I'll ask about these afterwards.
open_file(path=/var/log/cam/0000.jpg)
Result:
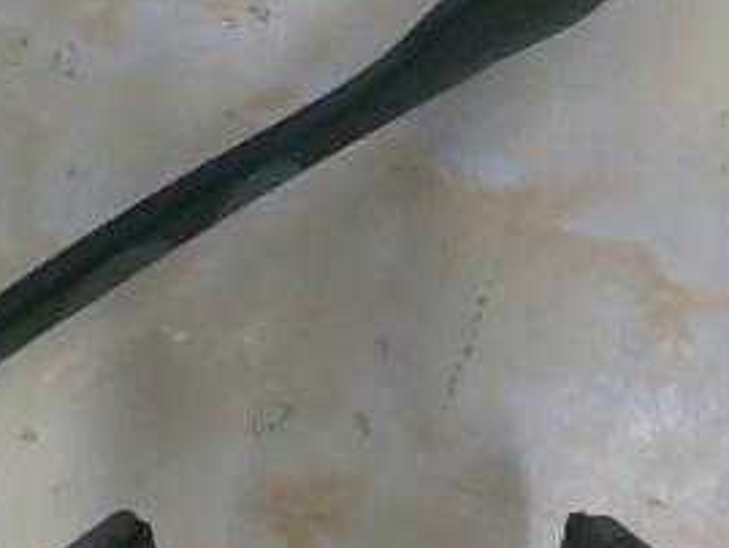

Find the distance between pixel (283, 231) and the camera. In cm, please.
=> 17.0 cm
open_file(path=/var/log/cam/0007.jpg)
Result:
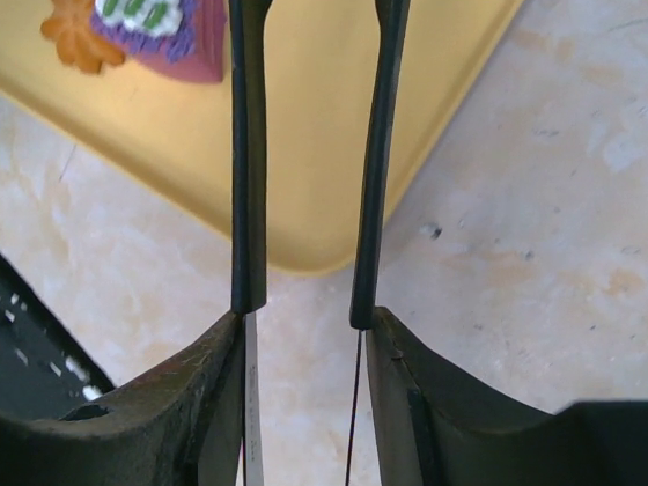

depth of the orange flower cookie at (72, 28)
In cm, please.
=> 22.3 cm
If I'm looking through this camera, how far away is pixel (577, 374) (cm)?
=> 21.7 cm
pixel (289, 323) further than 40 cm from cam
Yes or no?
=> no
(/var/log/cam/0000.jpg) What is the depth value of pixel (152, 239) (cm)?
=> 15.2 cm
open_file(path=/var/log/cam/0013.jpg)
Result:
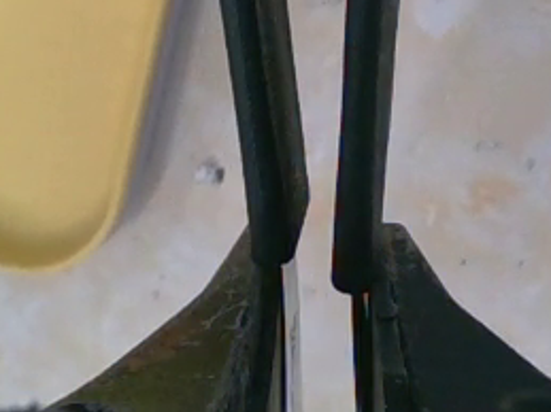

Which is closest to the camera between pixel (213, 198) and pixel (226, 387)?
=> pixel (226, 387)
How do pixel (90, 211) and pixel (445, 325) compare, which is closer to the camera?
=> pixel (445, 325)
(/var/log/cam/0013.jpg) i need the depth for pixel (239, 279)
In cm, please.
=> 11.5 cm
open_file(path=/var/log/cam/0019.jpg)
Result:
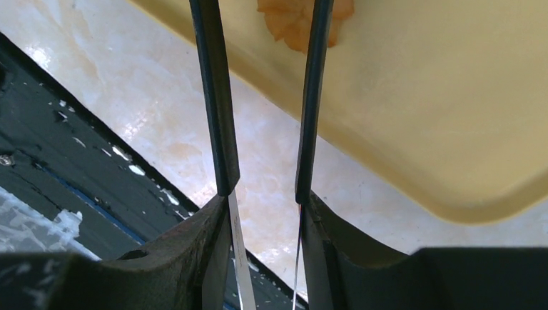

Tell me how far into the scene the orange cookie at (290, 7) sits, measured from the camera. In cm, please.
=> 13.1 cm
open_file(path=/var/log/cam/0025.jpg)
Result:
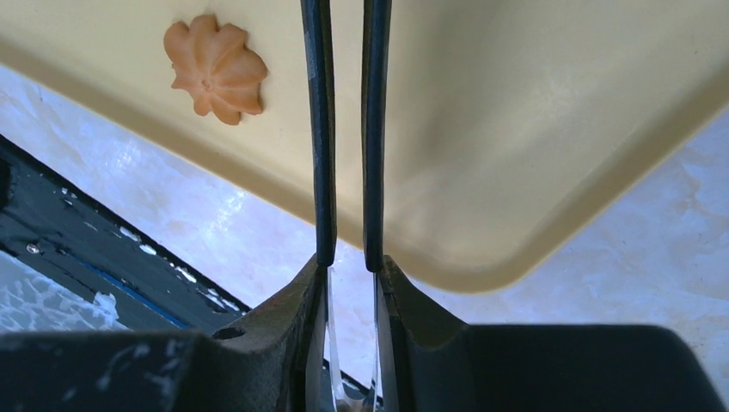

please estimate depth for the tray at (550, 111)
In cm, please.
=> 14.1 cm
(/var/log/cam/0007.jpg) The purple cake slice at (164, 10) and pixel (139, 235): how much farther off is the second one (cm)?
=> 5.3 cm
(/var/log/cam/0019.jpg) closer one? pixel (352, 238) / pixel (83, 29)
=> pixel (352, 238)
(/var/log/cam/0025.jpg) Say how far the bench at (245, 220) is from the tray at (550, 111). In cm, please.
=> 17.2 cm
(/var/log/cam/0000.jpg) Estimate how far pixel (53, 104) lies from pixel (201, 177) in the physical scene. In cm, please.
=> 3.2 cm
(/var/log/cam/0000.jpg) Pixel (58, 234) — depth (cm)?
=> 17.0 cm
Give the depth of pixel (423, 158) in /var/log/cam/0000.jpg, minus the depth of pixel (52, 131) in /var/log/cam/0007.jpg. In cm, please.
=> -7.9 cm
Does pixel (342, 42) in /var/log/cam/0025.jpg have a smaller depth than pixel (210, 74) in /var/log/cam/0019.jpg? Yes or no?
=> no
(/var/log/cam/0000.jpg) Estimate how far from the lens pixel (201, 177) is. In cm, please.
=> 15.2 cm
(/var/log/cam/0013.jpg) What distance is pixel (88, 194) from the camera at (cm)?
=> 29.1 cm
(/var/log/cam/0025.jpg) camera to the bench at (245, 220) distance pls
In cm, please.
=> 22.5 cm
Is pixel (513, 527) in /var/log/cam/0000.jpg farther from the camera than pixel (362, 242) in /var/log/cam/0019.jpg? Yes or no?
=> yes
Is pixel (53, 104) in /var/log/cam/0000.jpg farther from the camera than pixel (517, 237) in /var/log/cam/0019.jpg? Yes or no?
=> no
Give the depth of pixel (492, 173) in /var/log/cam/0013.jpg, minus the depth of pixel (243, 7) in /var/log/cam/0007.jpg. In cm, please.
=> 13.8 cm
